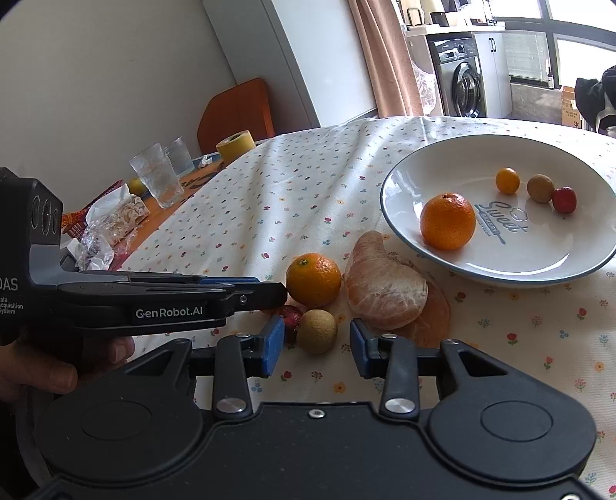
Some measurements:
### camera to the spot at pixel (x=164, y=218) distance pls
486 mm

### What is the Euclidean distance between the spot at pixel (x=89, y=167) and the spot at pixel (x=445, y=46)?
1964 mm

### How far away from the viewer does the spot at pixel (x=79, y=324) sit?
88 mm

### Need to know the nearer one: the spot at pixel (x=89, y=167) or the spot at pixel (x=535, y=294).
the spot at pixel (x=535, y=294)

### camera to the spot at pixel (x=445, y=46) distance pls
1204 mm

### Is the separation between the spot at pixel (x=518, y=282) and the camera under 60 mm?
no

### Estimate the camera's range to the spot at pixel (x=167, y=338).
230 mm

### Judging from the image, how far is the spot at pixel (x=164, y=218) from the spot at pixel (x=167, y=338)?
331 mm

